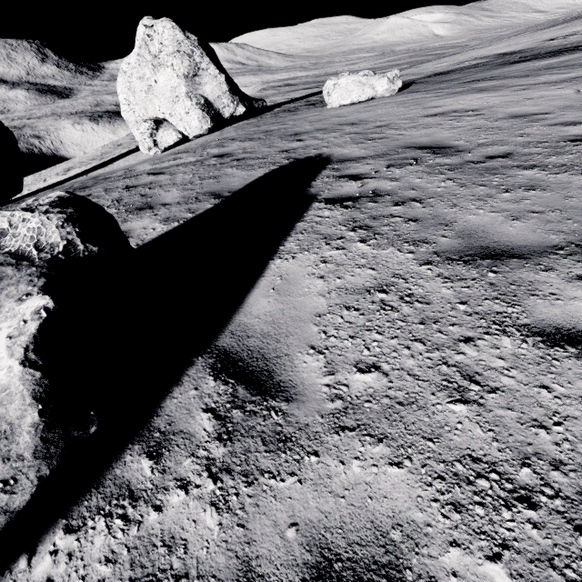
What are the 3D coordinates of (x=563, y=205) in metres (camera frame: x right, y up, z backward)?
(3.04, 0.96, -3.25)

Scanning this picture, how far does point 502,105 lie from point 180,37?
15937 millimetres

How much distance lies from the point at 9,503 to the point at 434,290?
3.06 m

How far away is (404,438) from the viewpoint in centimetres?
168

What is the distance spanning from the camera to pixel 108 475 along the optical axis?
1812 mm

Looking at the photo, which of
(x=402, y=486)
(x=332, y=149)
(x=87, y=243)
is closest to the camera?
(x=402, y=486)

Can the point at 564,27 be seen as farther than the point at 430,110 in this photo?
Yes

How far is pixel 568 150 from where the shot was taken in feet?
14.5

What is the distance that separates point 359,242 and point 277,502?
2600 mm

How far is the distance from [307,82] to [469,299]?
76.3 meters

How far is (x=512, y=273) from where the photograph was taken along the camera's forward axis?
251 centimetres

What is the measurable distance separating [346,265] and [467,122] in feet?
20.4

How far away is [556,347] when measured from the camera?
192 centimetres

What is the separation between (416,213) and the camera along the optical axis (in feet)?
12.0

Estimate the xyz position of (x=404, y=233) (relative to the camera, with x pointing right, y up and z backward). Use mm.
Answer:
(1297, 662, -3334)

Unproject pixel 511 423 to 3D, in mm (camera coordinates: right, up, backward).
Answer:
(1237, -742, -1633)

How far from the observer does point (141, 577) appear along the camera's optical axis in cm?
141

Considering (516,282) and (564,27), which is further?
(564,27)

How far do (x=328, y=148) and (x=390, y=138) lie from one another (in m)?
1.44

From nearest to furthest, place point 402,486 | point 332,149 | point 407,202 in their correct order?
point 402,486 < point 407,202 < point 332,149

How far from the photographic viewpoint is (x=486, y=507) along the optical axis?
4.53 ft

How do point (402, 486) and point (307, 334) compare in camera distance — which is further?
point (307, 334)

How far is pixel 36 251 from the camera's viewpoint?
83.6 inches
